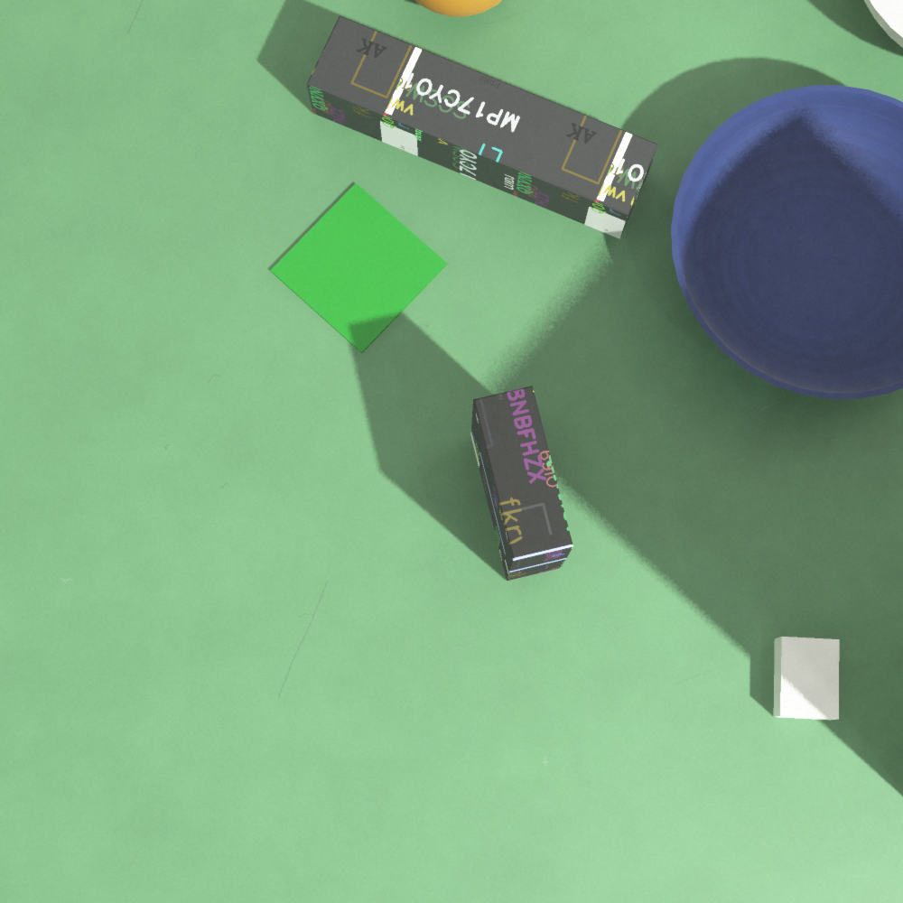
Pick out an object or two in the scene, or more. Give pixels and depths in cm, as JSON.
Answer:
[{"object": "box", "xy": [479, 126], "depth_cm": 81.1}, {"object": "block", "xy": [806, 678], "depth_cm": 77.9}]

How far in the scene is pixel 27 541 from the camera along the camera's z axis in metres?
0.809

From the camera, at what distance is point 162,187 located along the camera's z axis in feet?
2.775

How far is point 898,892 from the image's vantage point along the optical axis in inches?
30.56

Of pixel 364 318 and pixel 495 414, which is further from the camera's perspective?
pixel 364 318

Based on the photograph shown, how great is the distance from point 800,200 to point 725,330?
0.302ft

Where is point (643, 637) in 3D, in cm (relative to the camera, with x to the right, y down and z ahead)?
(9.7, 9.4, 80.0)

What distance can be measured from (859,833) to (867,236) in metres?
0.308

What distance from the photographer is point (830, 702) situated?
2.548 feet

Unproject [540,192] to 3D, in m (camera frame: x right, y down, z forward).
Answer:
(0.046, -0.135, 0.824)

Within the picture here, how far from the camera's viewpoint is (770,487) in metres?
0.815

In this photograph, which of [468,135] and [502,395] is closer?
[502,395]

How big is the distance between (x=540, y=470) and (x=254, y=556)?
16.8 cm

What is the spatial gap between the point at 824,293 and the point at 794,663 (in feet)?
0.644

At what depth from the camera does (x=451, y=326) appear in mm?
831

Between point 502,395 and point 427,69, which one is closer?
point 502,395

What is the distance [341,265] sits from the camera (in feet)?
2.740

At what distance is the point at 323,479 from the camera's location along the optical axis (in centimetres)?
81.5
